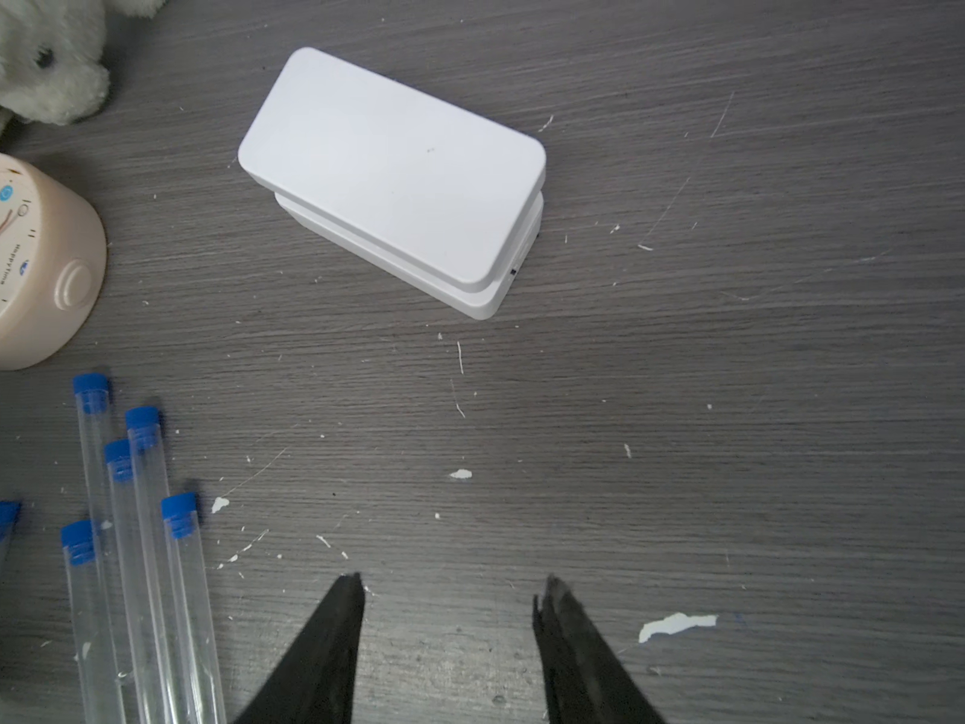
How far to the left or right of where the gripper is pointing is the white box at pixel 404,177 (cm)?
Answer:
3 left
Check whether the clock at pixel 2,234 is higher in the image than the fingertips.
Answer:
yes
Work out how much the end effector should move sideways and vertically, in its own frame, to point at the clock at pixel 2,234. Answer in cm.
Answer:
28 left / 5 up
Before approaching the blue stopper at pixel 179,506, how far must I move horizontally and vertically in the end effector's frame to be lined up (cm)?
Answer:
15 left / 7 down
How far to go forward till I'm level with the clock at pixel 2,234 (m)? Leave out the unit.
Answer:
0.18
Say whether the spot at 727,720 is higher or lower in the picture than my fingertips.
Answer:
lower
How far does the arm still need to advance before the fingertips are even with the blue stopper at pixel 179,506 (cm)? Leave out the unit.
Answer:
10
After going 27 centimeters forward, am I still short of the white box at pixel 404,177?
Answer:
no
